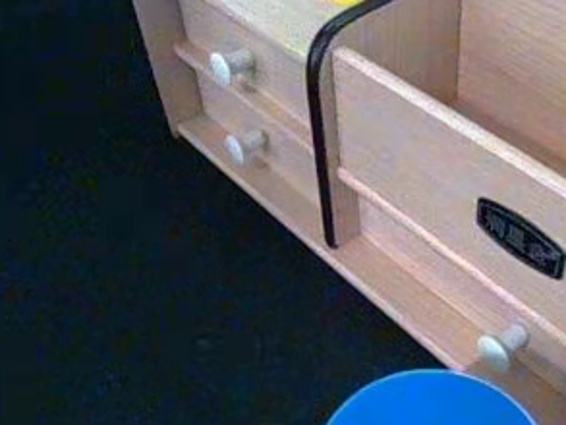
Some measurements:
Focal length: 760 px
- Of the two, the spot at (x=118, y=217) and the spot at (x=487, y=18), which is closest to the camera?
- The spot at (x=487, y=18) is closer.
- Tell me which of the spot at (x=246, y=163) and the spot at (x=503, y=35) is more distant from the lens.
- The spot at (x=246, y=163) is the farther one.
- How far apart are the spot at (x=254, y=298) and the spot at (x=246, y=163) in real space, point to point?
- Roughly 68 mm.
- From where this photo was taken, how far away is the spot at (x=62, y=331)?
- It's 282 mm away.
